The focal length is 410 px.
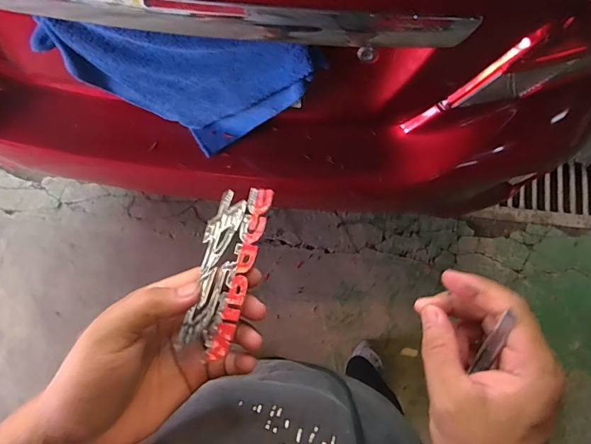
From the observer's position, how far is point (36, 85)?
87.3 cm

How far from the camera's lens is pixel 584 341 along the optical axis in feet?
4.281

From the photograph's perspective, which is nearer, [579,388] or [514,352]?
[514,352]

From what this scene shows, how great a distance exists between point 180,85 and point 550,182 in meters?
1.415

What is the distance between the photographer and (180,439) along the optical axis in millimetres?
314

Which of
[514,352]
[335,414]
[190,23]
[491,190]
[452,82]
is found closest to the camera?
[514,352]

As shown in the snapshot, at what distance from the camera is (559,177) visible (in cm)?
149.4

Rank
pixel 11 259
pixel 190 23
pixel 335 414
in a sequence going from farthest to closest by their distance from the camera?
pixel 11 259 > pixel 190 23 > pixel 335 414

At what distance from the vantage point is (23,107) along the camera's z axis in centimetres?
92.2

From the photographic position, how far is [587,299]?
1.459 metres

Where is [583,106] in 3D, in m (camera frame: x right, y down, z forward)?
(0.616, -0.247, 0.828)

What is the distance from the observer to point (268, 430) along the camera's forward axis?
321mm

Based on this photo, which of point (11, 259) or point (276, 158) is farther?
point (11, 259)

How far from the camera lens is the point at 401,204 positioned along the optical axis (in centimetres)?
105.4

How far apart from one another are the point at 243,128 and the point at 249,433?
60.0 centimetres

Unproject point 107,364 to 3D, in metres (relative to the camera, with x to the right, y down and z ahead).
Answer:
(-0.114, 0.087, 0.256)

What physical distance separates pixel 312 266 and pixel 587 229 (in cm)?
108.0

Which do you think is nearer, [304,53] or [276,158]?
[304,53]

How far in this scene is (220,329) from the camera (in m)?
0.287

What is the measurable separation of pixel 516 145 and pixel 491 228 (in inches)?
23.01

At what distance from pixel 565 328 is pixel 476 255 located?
39.1 centimetres

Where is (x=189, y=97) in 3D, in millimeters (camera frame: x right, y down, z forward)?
(-185, -218, 730)

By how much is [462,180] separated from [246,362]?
0.846 m
